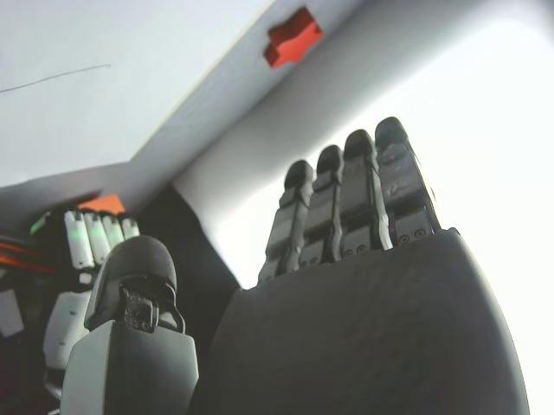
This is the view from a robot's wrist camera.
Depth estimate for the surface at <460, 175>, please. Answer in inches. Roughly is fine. approximately 14 in
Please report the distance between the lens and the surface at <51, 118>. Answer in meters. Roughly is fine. approximately 0.18 m
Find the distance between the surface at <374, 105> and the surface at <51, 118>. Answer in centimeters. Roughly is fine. approximately 31 cm
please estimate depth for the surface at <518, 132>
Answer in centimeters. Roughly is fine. approximately 31 cm
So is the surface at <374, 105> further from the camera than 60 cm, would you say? no
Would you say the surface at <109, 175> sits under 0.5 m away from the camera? yes
